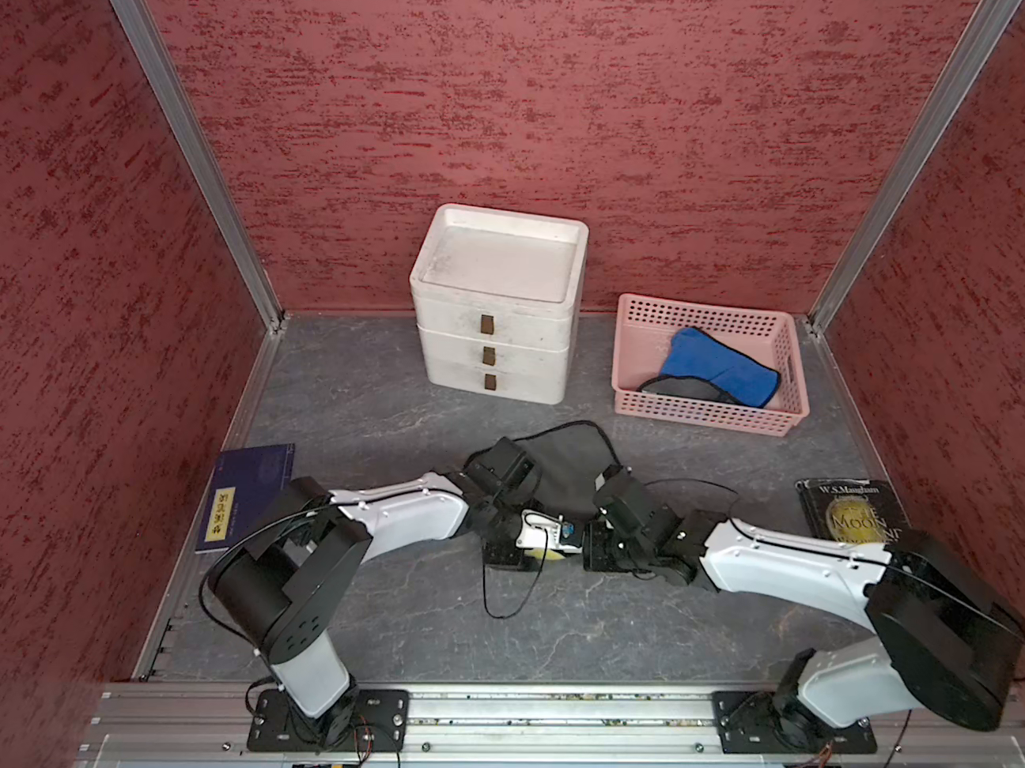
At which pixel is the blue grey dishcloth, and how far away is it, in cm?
(697, 364), 114.1 cm
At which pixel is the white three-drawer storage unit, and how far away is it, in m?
(497, 291), 0.927 m
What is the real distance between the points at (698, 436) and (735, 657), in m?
0.39
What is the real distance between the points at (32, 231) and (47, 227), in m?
0.02
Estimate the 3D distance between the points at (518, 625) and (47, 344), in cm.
70.7
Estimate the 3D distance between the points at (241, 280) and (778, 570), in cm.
107.9
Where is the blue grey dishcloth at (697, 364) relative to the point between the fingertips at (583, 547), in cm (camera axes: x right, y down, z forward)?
25.6, -28.4, 26.1
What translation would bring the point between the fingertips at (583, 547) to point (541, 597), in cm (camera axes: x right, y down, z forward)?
-6.5, 6.9, -1.8
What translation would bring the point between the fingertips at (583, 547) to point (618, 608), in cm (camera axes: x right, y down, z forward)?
5.0, 8.2, -2.8
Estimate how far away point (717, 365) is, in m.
1.16
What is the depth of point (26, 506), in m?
0.65
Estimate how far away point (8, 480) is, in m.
0.62
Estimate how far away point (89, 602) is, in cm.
74.5
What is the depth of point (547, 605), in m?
0.85
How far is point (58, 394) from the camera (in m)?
0.69
